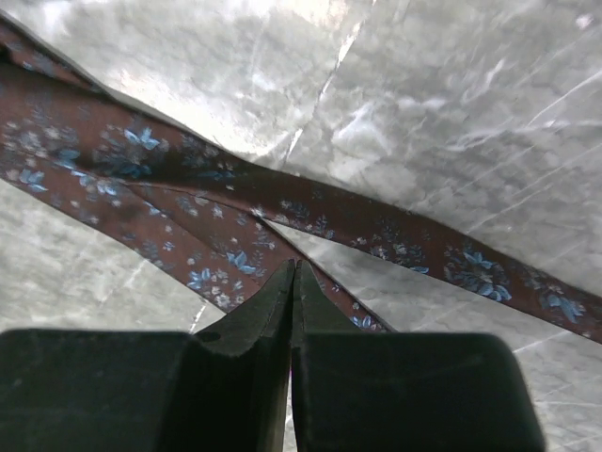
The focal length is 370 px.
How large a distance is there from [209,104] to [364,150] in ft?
0.229

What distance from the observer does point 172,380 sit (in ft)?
0.127

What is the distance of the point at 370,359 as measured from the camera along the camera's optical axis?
0.106ft

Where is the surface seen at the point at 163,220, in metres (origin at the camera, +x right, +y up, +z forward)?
(-0.072, 0.002, 0.182)

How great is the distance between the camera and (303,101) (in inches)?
6.05

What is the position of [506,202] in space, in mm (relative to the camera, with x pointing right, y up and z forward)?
(86, 9, 159)

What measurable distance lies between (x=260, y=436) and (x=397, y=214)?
0.366ft

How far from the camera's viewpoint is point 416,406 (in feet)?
0.098

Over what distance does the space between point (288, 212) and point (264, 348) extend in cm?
9.6

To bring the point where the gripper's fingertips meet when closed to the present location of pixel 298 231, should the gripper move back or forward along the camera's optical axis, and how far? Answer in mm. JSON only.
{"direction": "forward", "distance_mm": 27}

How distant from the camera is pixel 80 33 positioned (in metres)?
0.154

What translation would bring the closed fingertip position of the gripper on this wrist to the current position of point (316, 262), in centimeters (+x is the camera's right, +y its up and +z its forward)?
(0.9, 0.0, 3.4)

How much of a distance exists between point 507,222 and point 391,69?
8.4cm

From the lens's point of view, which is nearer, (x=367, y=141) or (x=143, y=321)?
(x=367, y=141)

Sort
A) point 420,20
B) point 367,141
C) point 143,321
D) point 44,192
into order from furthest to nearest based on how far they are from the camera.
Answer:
1. point 143,321
2. point 44,192
3. point 367,141
4. point 420,20

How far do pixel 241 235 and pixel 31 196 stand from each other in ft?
0.372

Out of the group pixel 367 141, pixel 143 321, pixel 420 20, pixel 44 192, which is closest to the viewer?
pixel 420 20

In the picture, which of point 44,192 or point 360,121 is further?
point 44,192

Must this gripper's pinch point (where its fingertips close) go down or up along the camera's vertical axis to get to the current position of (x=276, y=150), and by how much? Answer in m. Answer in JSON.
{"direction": "up", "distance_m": 0.051}

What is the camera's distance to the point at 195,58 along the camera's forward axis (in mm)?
152

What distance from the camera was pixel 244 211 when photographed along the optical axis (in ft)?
0.561

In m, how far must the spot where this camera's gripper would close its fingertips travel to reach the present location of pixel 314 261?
0.035

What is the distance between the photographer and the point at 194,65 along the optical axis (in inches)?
6.04

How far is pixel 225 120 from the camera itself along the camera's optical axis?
0.161m

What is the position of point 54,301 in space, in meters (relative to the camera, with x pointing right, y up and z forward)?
(-0.150, -0.046, 0.216)

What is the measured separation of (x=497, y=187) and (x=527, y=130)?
2.5 cm

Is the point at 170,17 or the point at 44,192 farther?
the point at 44,192
